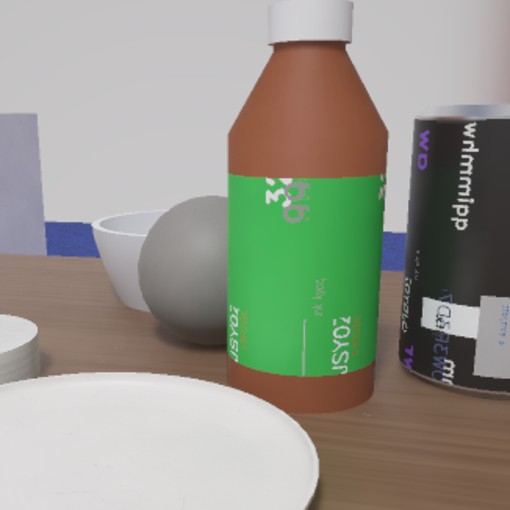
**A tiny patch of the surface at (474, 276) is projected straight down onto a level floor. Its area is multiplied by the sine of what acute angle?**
approximately 0 degrees

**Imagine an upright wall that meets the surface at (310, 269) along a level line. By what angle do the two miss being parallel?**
approximately 0 degrees

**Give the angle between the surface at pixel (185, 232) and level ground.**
approximately 50 degrees

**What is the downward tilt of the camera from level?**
approximately 11 degrees

